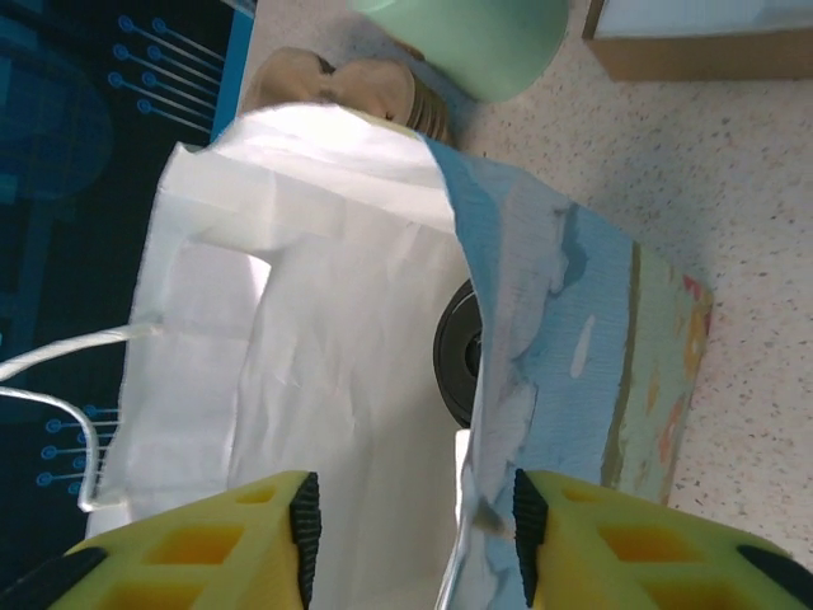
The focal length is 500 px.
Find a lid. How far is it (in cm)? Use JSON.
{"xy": [455, 355], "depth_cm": 24.4}
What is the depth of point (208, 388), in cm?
20.3
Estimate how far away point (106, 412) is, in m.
0.70
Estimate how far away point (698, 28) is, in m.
0.27
